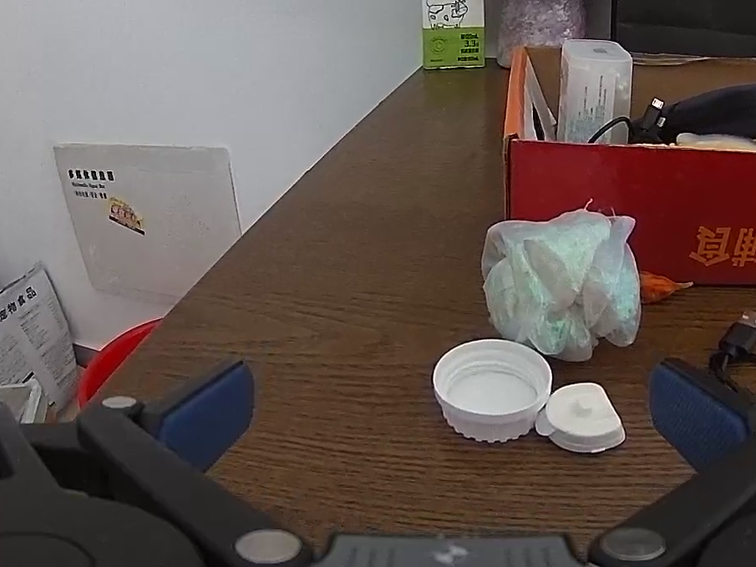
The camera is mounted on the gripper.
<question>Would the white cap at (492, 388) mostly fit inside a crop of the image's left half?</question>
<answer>no</answer>
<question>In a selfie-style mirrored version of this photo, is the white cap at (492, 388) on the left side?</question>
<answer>yes</answer>
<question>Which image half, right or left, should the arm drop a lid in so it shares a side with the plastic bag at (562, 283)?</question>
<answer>right</answer>
